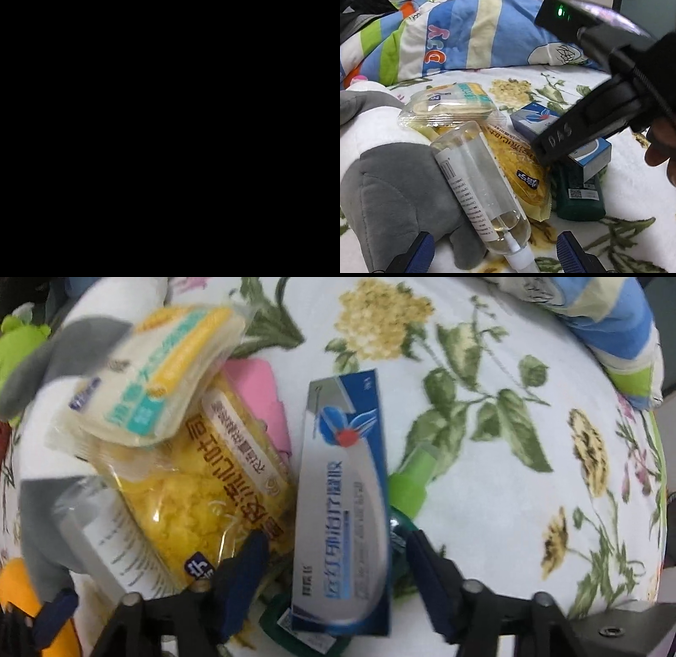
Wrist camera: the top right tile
In camera coordinates, the striped blue duvet @ (465, 31) has a depth of 39.3 centimeters.
The dark green bottle @ (578, 191) appears at a camera distance of 19.0 centimeters.
Between the point at (492, 12) and the pale packet @ (448, 104), the one that lies farther from the camera is the point at (492, 12).
Checking the point at (547, 84) against the yellow snack bag @ (518, 168), the farther from the camera turns out to be the point at (547, 84).
From the lens, the point at (473, 251) is about 14.9 centimeters away.
Of the point at (362, 73) and the point at (510, 260), the one in front from the camera's view is the point at (510, 260).
